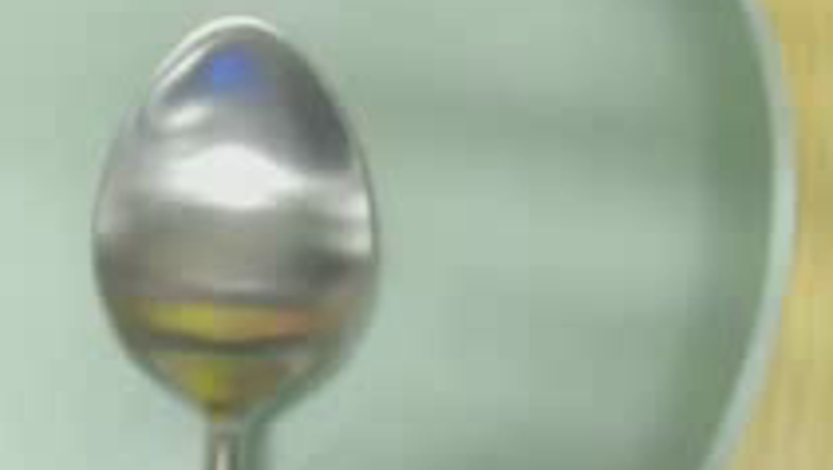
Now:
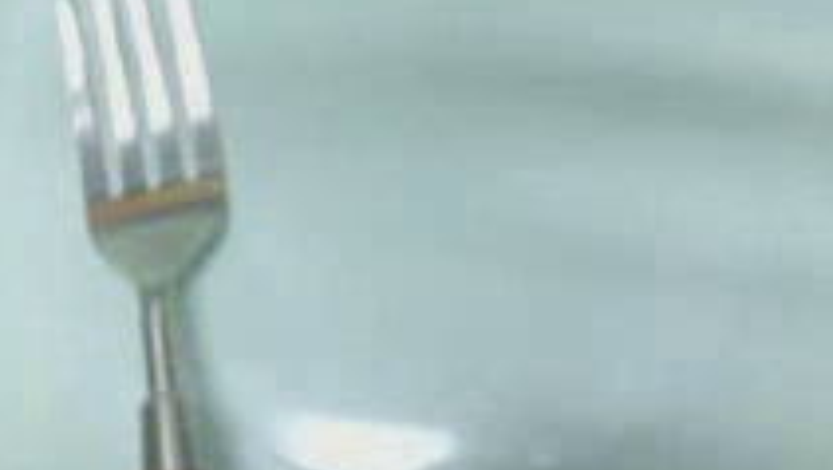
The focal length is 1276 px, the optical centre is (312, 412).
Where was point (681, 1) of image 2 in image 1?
[372, 24]
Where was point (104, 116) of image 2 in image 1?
out of view
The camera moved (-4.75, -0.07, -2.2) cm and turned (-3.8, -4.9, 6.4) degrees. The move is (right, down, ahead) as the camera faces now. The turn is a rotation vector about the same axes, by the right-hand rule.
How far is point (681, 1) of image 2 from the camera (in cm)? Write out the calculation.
Same point in image 1: (372, 24)
Lens distortion: too large to triangulate
Depth by eye ≈ 20.5 cm
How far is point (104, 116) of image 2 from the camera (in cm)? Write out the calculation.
Same point in image 1: out of view, so can't triangulate
Depth by eye ≈ 21.3 cm
